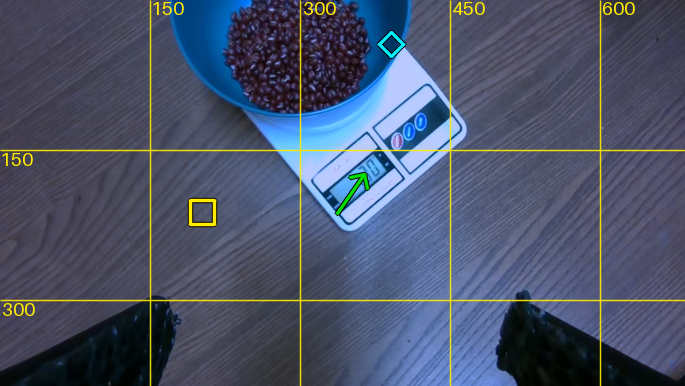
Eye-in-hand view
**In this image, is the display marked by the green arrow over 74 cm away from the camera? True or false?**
false

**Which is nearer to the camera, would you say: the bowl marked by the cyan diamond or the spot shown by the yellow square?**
the bowl marked by the cyan diamond

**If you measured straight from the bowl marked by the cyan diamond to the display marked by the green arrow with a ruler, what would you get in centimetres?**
11.1 cm

